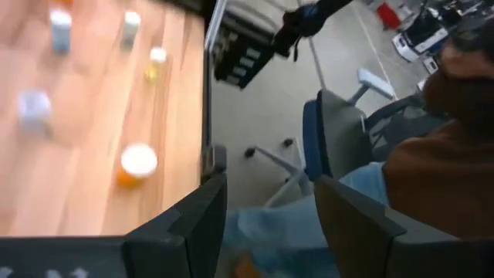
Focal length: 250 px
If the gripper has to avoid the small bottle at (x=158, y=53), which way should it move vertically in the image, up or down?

Down.

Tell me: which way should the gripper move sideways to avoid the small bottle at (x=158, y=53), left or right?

Right.

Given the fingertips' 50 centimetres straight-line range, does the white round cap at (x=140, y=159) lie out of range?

No.

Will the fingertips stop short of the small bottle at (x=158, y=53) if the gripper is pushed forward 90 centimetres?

No.

